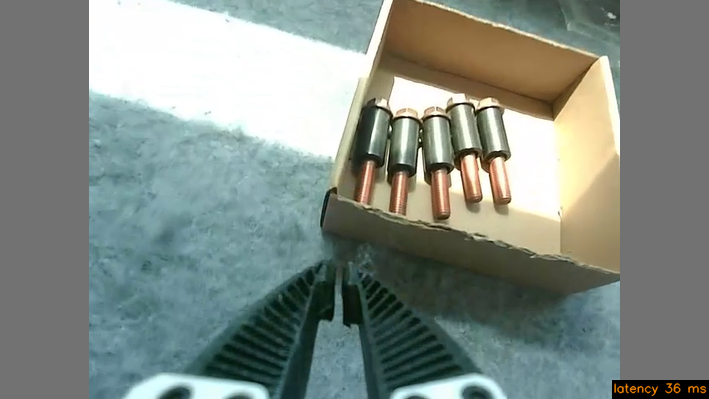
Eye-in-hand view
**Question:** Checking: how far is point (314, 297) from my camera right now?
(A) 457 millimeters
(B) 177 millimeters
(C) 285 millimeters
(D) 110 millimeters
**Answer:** (D)

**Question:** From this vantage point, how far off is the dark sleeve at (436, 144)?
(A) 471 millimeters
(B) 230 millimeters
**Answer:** (B)

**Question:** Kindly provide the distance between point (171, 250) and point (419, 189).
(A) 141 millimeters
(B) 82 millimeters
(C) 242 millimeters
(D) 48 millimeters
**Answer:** (A)

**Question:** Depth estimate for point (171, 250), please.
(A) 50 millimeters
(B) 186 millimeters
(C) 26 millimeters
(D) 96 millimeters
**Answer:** (B)

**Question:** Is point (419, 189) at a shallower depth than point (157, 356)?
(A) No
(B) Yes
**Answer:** (A)

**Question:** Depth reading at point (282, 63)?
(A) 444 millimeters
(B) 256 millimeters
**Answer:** (B)

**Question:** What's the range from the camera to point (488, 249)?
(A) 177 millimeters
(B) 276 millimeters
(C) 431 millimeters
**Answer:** (A)

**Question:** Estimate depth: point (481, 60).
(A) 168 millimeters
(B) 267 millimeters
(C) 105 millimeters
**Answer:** (B)

